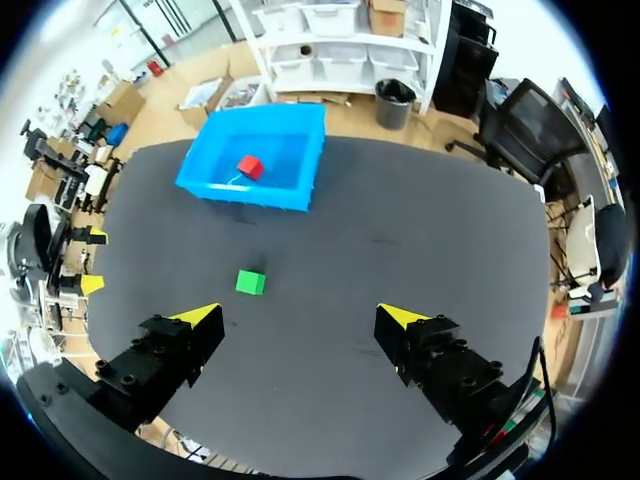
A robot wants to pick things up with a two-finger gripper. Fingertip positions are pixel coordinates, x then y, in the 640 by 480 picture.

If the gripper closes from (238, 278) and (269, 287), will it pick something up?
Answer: Yes

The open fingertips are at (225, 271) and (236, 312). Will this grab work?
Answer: No

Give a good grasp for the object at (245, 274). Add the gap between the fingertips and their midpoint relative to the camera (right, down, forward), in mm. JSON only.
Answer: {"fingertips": [[244, 304], [260, 259]], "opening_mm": 71, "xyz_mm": [-82, 71, 295]}

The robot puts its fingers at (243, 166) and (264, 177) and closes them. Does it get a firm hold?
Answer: Yes

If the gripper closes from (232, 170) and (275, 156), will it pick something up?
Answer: No

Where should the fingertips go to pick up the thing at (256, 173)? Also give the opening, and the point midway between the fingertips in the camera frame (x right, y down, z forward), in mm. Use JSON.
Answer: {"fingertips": [[232, 175], [276, 163]], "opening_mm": 84, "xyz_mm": [-95, -112, 347]}

